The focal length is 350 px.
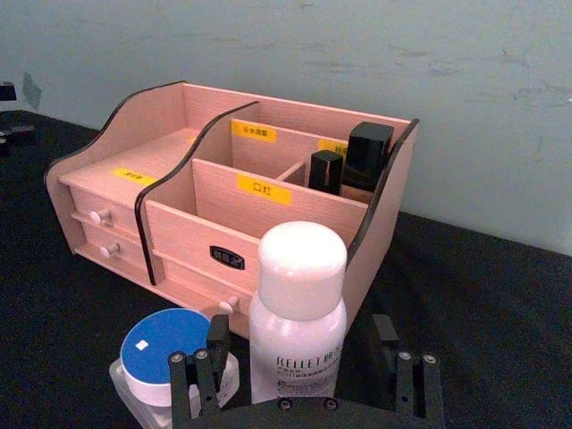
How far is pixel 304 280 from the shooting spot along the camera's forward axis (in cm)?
12.8

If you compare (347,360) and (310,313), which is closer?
(310,313)

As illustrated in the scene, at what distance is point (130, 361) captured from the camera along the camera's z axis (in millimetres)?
191

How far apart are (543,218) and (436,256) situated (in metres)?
0.135

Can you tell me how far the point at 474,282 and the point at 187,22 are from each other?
476mm

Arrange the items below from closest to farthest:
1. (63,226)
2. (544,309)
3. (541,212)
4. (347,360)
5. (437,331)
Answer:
(347,360), (437,331), (544,309), (63,226), (541,212)

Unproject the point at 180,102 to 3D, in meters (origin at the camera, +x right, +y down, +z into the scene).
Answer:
(-0.123, -0.135, 0.421)

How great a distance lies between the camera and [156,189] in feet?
0.915

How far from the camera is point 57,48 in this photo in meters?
0.624

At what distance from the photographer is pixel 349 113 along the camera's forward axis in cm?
33.3

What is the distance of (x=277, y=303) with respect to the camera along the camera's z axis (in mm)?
145

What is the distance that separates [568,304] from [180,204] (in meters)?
0.356

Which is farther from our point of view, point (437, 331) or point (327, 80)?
point (327, 80)

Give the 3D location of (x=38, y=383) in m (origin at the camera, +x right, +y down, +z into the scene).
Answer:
(-0.167, 0.116, 0.238)

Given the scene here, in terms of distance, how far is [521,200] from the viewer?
38.6cm

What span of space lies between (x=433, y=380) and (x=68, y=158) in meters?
0.336

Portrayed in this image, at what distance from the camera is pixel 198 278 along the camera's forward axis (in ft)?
0.938

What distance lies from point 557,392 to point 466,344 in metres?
0.060

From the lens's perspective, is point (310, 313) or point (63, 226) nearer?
point (310, 313)

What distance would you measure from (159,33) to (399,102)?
14.06 inches

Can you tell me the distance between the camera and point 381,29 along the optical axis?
0.373m

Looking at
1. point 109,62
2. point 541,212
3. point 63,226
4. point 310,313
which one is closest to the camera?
point 310,313

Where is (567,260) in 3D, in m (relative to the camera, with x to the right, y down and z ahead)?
(0.296, 0.048, 0.363)
